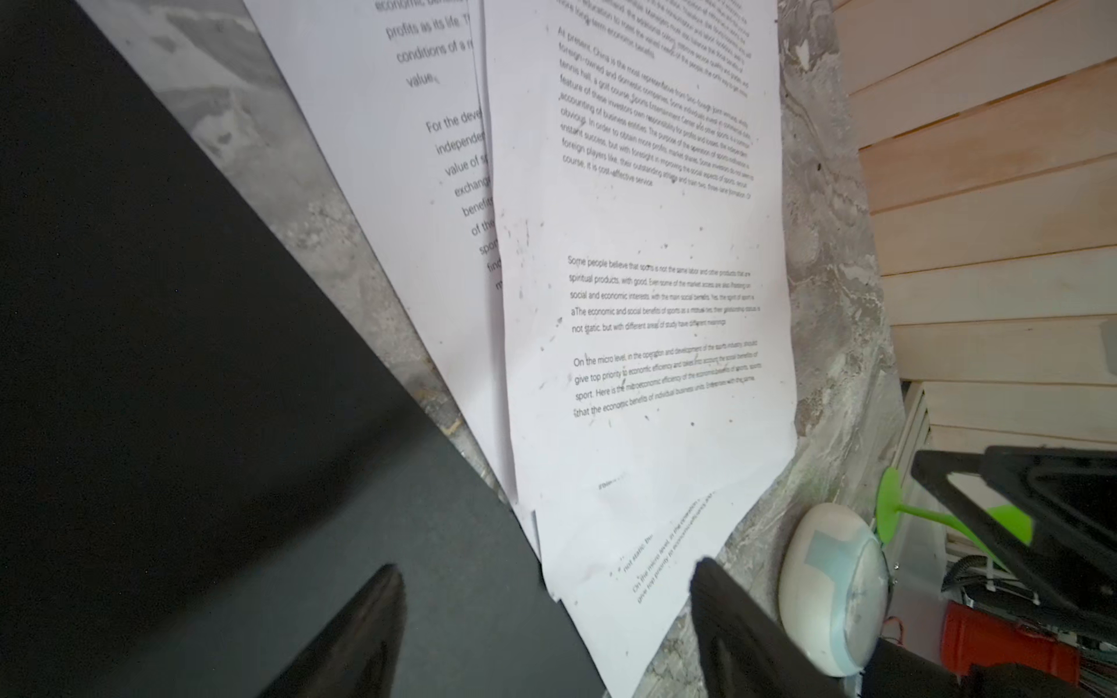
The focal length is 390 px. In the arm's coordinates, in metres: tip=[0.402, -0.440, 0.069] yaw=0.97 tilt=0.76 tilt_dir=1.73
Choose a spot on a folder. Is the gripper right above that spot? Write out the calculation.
Folder: at (181, 363)
Going straight down, the gripper lands at: (460, 521)
Error right in the image ≈ -0.072 m
Error up in the image ≈ 0.050 m
Image right, in the arm's axes = (cos(yaw), sin(yaw)) = (cos(0.97), sin(0.97)) = (0.565, 0.825)
Image up, in the arm's axes = (-sin(yaw), cos(yaw)) = (-0.825, 0.565)
Move = error right × image right + error up × image up = -0.072 × (0.565, 0.825) + 0.050 × (-0.825, 0.565) = (-0.082, -0.031) m
Goal = tip + move = (0.402, -0.440) + (-0.082, -0.031) = (0.320, -0.471) m
Distance to move = √((-0.082)² + (-0.031)²) = 0.088 m
Lined up (within 0.02 m)? 0.088 ≥ 0.02, so no
